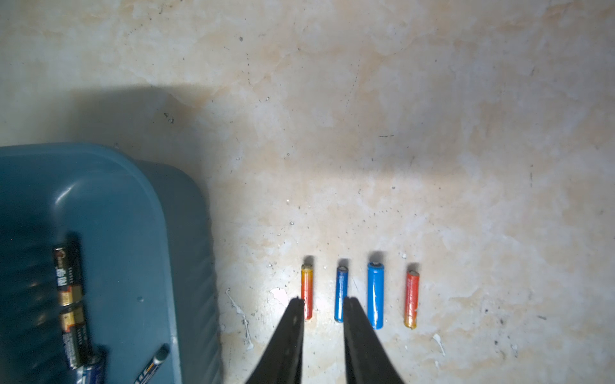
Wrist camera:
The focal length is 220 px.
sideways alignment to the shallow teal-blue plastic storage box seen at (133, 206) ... 16 cm to the left
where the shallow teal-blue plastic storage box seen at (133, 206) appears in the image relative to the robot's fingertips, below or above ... above
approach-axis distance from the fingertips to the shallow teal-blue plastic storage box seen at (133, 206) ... 10 cm
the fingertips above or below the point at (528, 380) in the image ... above
